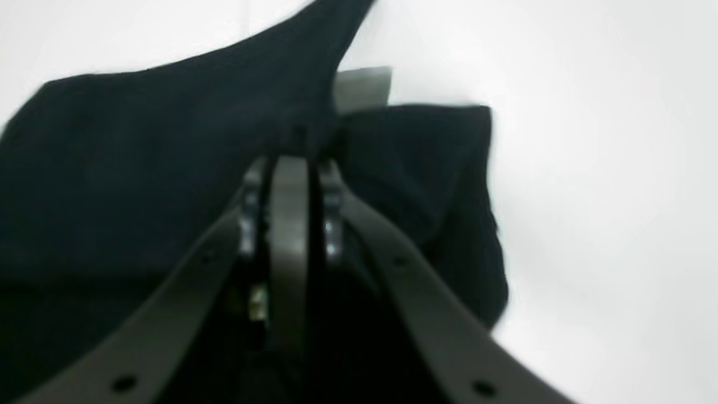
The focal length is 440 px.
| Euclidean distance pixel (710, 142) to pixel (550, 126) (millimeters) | 73 |
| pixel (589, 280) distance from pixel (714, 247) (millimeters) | 58 |
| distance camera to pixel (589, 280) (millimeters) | 222 |
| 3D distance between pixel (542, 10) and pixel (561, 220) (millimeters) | 105 |
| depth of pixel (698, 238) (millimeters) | 225 |
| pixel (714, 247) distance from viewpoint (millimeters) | 225 |
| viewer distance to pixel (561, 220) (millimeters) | 226 |
